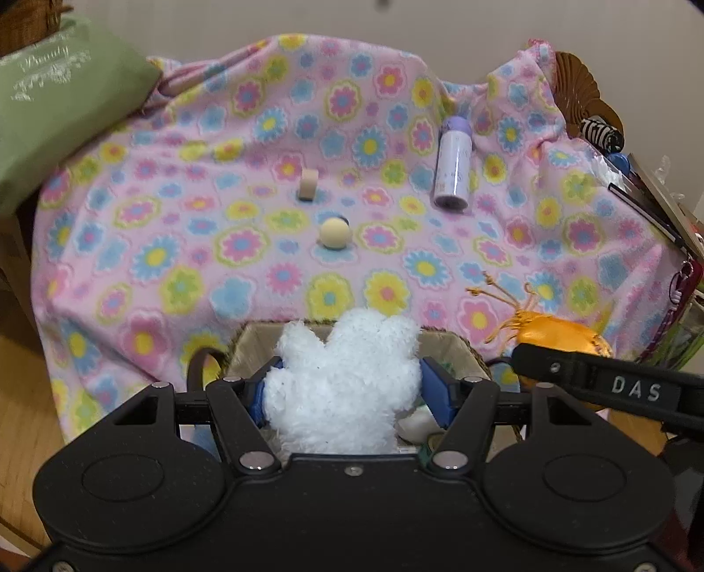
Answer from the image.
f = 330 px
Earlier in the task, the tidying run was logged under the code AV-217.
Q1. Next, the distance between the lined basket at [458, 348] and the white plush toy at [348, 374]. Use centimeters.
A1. 23.8

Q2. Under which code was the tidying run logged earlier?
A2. AV-217

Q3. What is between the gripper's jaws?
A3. a fluffy white plush toy

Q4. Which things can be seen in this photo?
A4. In view are a flowered pink cloth, a green pillow, a bottle with a purple cap, a small ball, a small light block, a fluffy white toy, a lined basket, an orange item with tassel-like strands and a black gripper.

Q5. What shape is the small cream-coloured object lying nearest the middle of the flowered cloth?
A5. It is round, like a ball.

